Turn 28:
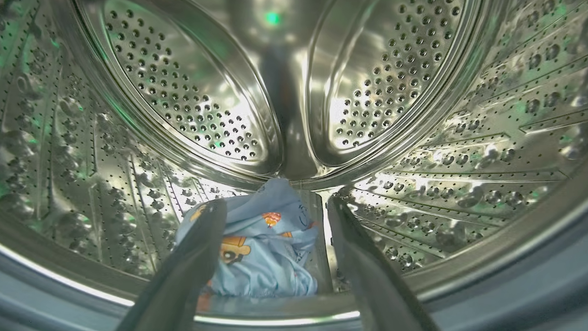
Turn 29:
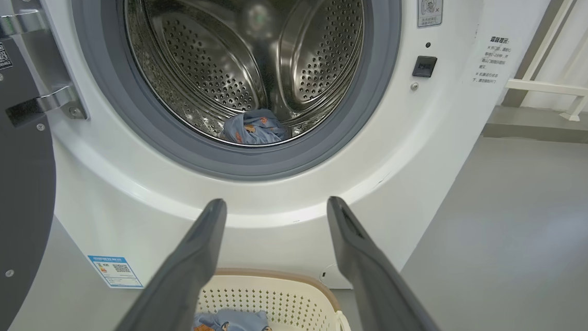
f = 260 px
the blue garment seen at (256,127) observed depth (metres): 0.443
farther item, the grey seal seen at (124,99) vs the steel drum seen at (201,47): steel drum
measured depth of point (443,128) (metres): 0.294
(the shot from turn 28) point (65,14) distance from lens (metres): 0.248
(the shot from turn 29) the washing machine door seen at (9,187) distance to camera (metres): 0.197
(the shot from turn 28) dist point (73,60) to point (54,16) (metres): 0.046
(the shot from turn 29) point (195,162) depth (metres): 0.321
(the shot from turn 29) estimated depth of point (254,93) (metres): 0.615
